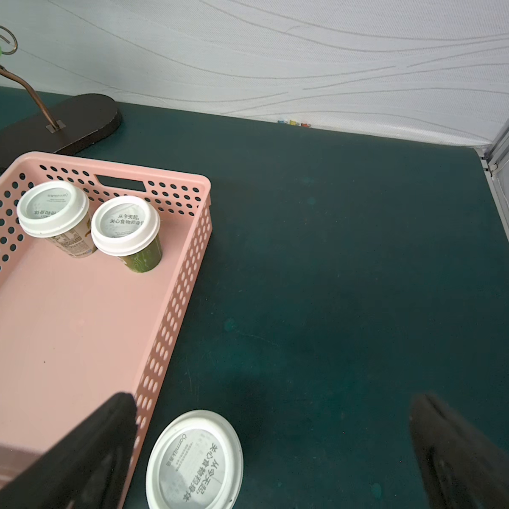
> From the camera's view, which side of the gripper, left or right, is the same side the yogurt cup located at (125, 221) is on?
Left.
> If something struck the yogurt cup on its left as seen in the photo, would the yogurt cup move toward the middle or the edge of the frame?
The middle.
